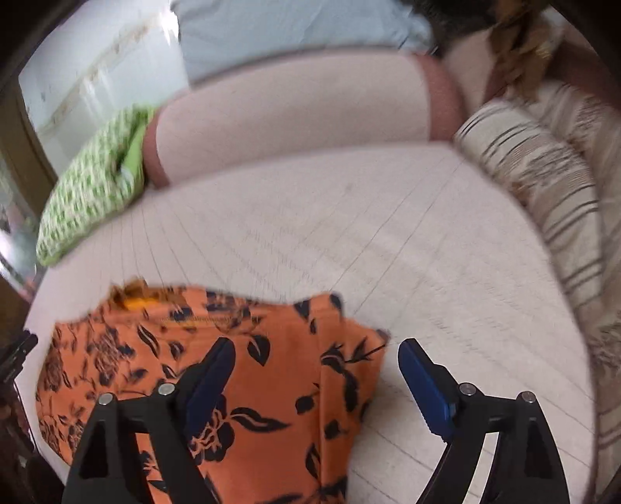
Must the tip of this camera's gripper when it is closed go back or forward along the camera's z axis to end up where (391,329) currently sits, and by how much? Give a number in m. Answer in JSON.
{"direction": "forward", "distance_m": 0.056}

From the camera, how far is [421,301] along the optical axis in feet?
0.645

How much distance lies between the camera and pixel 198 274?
0.260 meters

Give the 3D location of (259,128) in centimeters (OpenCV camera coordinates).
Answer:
(-11.0, -30.2, 43.6)

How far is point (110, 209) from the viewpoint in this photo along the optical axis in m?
0.432

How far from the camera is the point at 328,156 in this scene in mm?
427

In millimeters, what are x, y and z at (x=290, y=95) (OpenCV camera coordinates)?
(-44, -363, 400)

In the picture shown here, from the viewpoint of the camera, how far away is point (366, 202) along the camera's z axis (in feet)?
0.996

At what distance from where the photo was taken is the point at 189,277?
25.9 centimetres

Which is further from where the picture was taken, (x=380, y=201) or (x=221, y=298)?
(x=380, y=201)

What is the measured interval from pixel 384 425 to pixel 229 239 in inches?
10.53

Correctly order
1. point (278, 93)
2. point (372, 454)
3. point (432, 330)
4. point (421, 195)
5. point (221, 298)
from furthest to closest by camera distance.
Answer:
point (278, 93)
point (421, 195)
point (221, 298)
point (432, 330)
point (372, 454)

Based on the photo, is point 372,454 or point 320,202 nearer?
point 372,454

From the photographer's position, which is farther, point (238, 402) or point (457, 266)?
point (457, 266)

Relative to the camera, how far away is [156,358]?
182 mm

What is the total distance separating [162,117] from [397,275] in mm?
667

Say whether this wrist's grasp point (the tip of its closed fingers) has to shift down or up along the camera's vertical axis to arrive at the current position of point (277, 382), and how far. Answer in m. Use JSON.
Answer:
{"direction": "down", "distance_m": 0.040}

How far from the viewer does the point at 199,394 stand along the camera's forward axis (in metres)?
0.073

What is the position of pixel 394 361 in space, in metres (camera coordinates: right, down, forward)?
(0.064, 0.070, 0.168)

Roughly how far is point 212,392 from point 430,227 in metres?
0.270

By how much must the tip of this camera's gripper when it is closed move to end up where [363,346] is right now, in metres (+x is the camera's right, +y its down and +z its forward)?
(0.037, 0.020, 0.037)

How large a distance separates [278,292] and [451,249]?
0.189 meters

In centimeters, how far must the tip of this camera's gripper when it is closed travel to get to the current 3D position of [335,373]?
3.8

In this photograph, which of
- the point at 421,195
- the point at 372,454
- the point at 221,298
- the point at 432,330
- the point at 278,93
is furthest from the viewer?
the point at 278,93

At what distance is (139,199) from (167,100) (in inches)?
16.68

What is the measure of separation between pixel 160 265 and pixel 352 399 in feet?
0.952

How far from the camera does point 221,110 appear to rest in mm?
421
